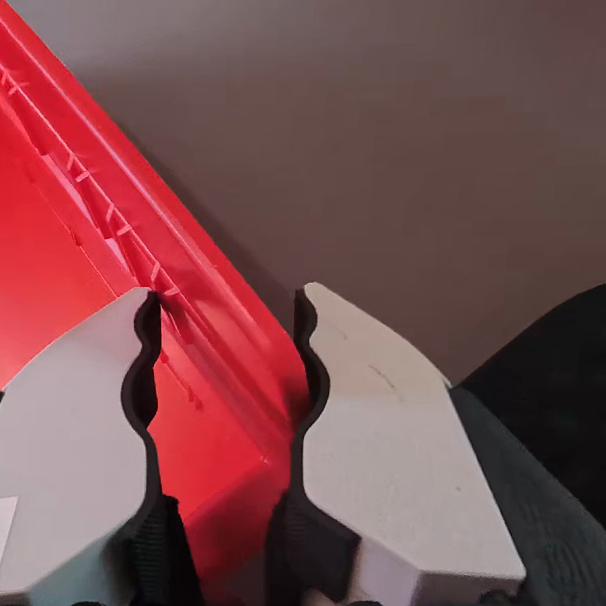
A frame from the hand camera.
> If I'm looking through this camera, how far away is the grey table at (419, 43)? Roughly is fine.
0.28 metres or so.
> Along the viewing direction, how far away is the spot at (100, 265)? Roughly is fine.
About 0.20 metres from the camera.
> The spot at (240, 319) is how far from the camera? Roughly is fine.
It's 0.10 metres away.
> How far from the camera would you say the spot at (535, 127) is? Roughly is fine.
The spot at (535, 127) sits about 0.25 metres away.
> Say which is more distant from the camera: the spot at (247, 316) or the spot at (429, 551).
The spot at (247, 316), by depth.
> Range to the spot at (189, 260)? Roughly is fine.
I'd say 0.11 metres.
